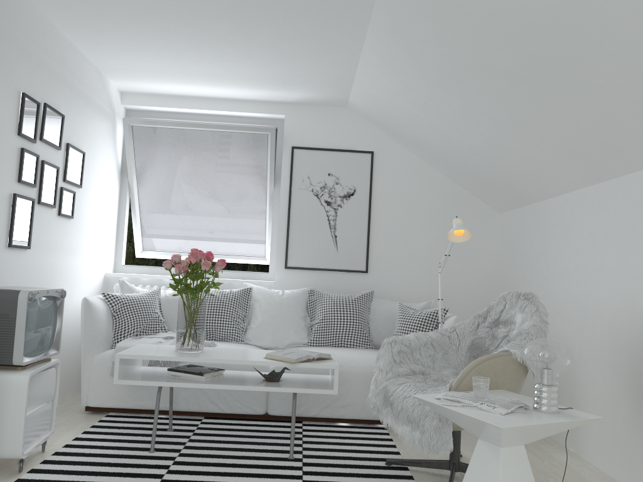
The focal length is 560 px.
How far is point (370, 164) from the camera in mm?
4889

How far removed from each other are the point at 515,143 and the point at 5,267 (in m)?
3.10

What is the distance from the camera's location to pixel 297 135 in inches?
193

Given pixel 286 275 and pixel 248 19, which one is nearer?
pixel 248 19

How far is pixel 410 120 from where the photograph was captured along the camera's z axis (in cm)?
426

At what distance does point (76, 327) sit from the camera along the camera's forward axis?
414 cm

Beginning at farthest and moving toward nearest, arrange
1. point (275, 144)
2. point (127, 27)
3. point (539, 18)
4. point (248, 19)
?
1. point (275, 144)
2. point (127, 27)
3. point (248, 19)
4. point (539, 18)

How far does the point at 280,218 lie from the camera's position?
4842 mm

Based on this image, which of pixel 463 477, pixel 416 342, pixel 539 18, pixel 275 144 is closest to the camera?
pixel 539 18

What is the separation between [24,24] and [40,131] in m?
0.62

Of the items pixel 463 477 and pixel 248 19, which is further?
pixel 248 19

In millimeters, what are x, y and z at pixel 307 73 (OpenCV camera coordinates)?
(-100, -1245, 4144)

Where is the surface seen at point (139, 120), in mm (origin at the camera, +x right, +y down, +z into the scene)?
(-1540, -1019, 4718)

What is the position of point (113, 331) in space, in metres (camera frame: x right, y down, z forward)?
(-1.47, 0.64, 3.93)

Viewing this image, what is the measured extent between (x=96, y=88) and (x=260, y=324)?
220 centimetres

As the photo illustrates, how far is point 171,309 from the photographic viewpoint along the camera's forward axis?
4.31 metres

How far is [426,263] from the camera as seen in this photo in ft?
16.0

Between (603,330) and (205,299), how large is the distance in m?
2.27

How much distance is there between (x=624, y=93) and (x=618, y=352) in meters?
1.39

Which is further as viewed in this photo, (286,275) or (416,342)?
(286,275)

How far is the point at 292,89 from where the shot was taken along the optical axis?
178 inches

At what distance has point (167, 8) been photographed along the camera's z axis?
3224 millimetres

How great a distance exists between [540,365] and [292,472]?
1.38 m
